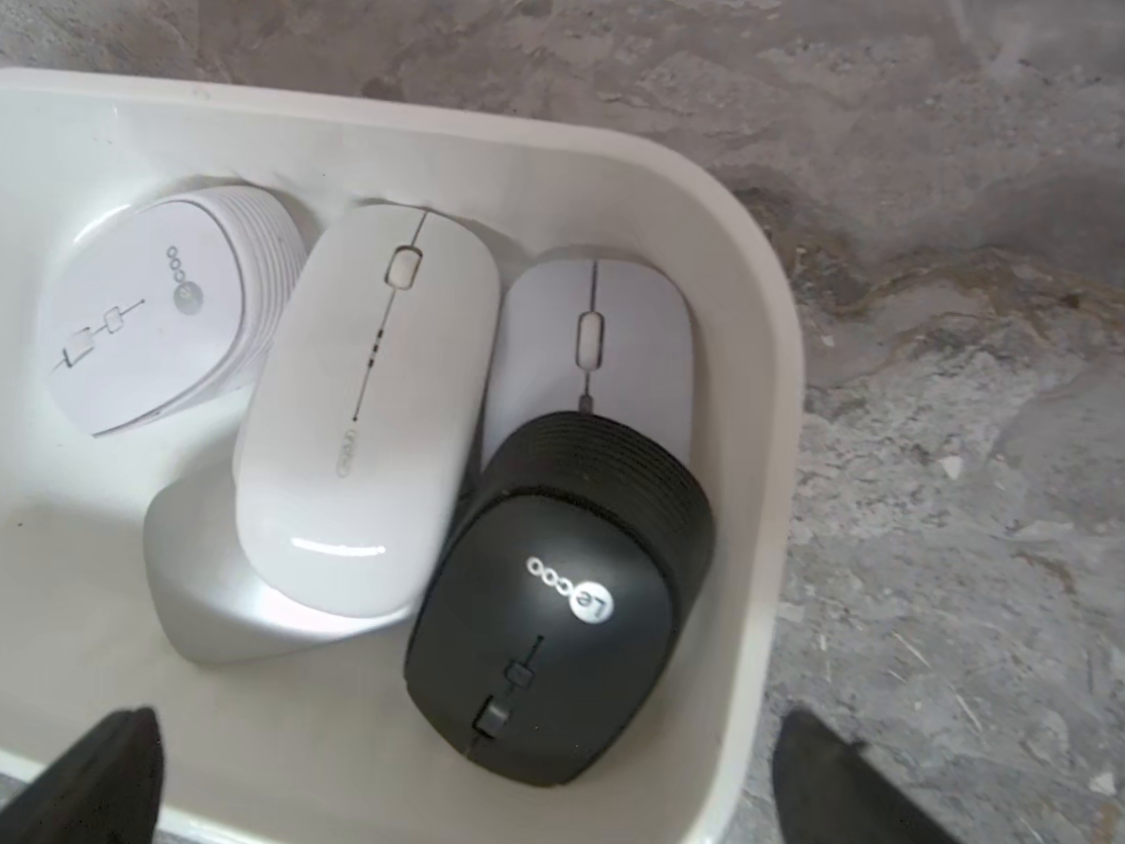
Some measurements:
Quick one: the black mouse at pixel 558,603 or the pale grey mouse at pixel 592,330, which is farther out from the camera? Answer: The pale grey mouse.
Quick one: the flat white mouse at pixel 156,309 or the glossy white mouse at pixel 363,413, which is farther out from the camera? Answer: The flat white mouse.
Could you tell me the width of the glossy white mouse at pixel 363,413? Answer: I'd put it at 5.8 cm.
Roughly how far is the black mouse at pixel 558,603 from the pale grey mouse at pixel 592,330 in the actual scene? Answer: The distance is about 7.2 cm.
